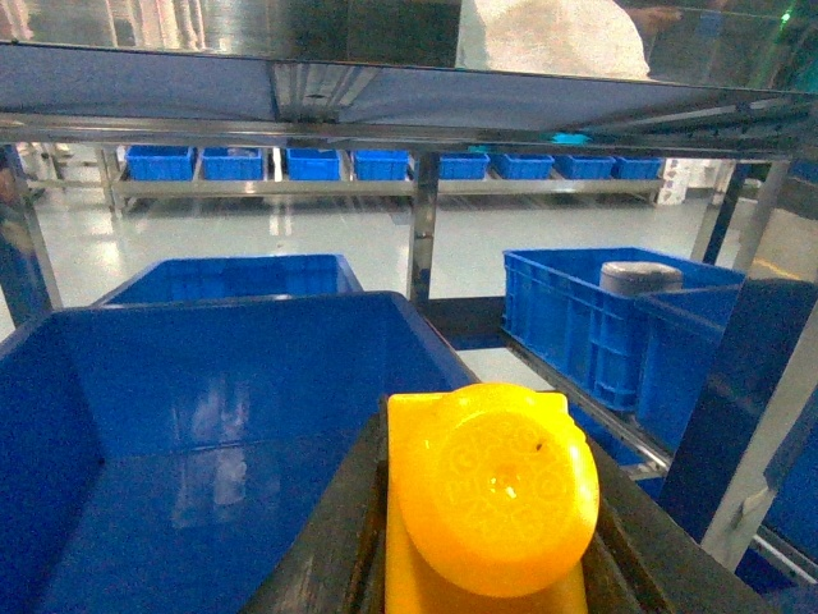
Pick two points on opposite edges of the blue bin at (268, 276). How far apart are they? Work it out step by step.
Actual size ≈ 33.1 cm
Edges: (124, 283), (352, 272)
Size in the image = √((352 - 124)² + (283 - 272)²) = 228 px
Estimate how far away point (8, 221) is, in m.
0.775
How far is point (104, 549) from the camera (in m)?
0.442
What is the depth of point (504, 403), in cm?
7.1
